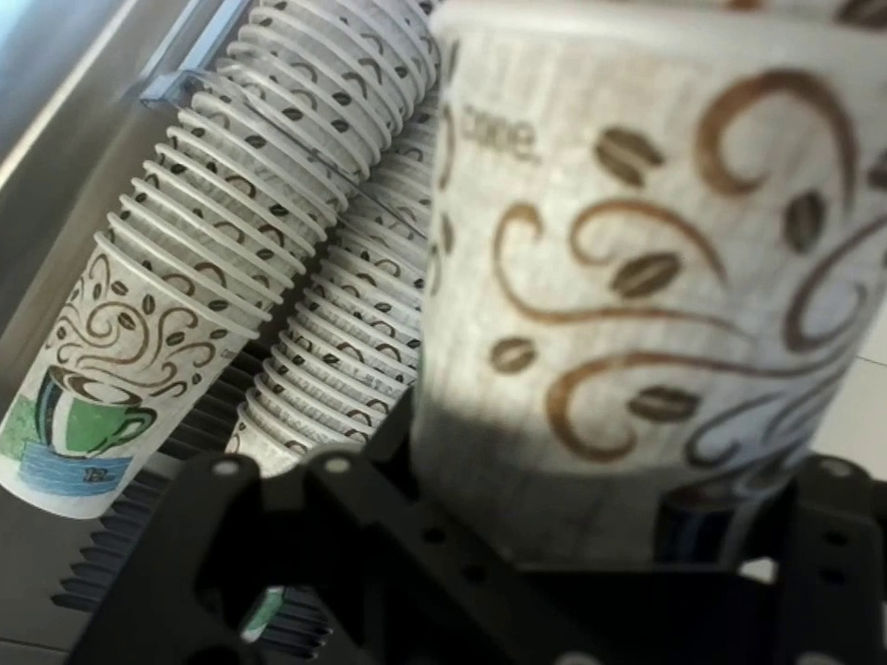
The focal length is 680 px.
How long does the whitish paper cup seen at (137, 352) measure from end to end? In millimeters, please. around 113 millimeters
Before the grasp: does the whitish paper cup seen at (137, 352) fit within a 34 millimeters grip aperture? no
How far does the camera sit from the whitish paper cup seen at (137, 352)? In millimeters, please. around 289 millimeters
